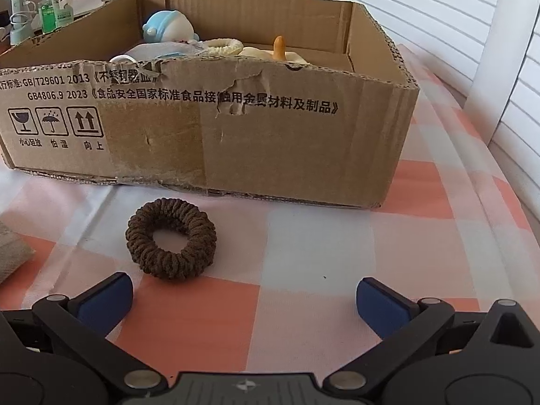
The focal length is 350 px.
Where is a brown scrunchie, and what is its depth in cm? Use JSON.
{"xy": [173, 213], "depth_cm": 17.4}
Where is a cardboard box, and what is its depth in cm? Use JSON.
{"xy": [321, 131], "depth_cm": 15.4}
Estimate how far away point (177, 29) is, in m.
0.292
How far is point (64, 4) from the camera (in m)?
0.551
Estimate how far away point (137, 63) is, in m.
0.146
